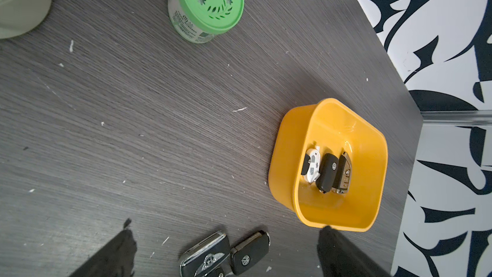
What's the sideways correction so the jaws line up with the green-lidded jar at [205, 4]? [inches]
Left 0.7 in.

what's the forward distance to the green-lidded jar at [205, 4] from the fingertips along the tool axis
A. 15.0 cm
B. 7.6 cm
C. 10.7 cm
A

